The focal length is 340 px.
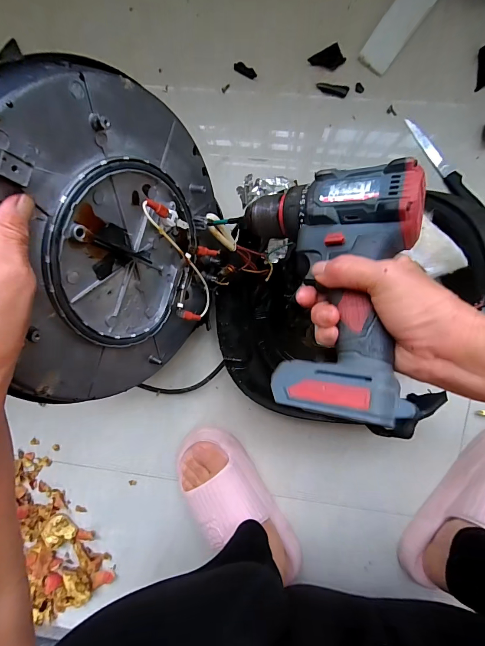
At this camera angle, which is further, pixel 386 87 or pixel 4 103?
pixel 386 87

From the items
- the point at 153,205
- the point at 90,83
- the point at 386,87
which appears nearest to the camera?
the point at 90,83

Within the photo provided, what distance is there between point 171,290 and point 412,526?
1.651 feet

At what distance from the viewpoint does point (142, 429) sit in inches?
21.24

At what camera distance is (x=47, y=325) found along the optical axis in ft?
0.81

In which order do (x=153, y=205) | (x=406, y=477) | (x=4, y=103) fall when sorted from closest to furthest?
(x=4, y=103) → (x=153, y=205) → (x=406, y=477)

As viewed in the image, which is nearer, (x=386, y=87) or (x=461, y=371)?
(x=461, y=371)

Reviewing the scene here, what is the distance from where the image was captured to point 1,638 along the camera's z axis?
216 millimetres

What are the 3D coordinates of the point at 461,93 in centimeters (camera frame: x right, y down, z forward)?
(28.1, -29.4, 43.2)

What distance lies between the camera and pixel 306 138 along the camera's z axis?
1.512 ft

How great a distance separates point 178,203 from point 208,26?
1.005ft

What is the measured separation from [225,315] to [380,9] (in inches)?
16.96

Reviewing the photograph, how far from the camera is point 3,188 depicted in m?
0.20

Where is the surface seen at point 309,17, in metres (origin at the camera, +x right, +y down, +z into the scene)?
(0.086, -0.392, 0.430)

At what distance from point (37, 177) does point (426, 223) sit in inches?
14.33

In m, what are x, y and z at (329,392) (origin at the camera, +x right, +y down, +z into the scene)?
(0.053, 0.042, 0.205)

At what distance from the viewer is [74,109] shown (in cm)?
22.2

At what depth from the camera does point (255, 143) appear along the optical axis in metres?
0.47

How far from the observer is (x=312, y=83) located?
44.7 cm

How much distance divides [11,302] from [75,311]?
0.272ft

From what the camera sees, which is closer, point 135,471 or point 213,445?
point 213,445

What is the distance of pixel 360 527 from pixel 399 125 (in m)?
0.60

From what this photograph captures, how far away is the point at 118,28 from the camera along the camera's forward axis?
462 millimetres
